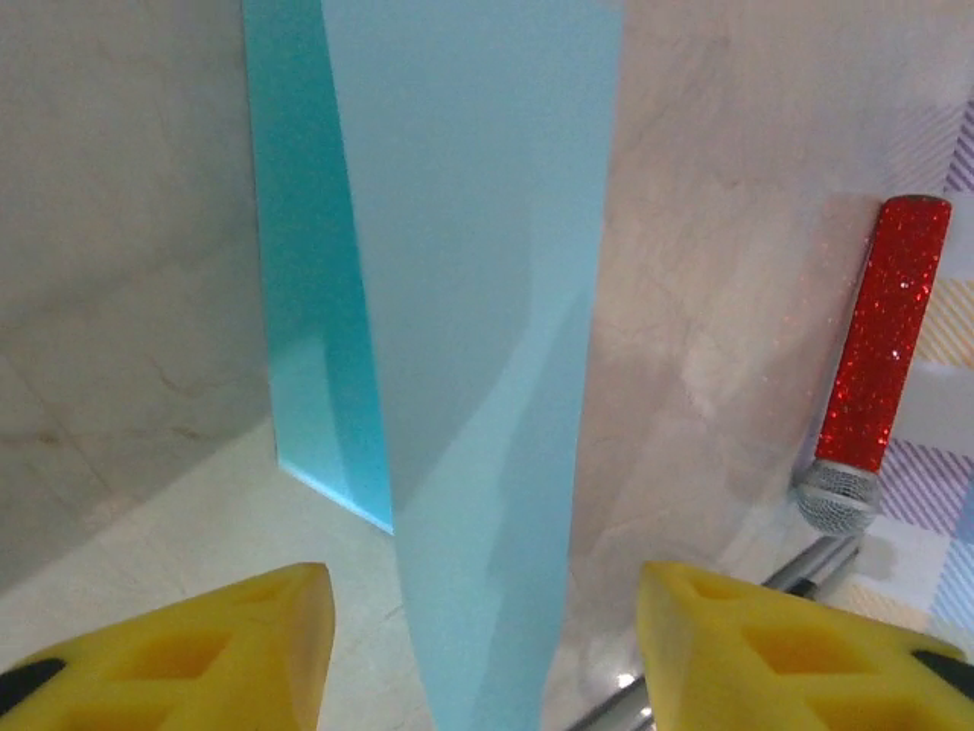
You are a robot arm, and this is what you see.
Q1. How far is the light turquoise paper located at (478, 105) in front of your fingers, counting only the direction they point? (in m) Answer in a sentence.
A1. Moving straight along its axis, the tool tip reaches the level of the light turquoise paper located at (478, 105) after 0.080 meters.

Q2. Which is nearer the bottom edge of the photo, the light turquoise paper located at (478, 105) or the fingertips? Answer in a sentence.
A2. The fingertips are closer to the bottom edge than the light turquoise paper located at (478, 105).

